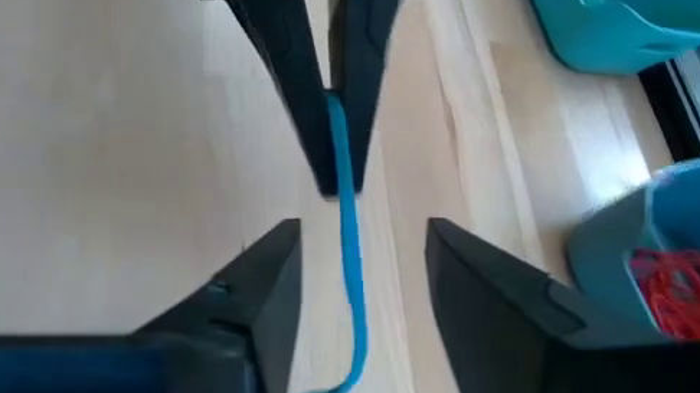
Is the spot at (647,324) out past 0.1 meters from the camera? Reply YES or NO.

YES

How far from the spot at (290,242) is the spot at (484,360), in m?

0.04 meters

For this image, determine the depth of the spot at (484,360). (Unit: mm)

81 millimeters

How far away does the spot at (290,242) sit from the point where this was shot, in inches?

4 inches

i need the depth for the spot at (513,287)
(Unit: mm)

76 millimeters

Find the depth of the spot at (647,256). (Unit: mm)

294 millimeters

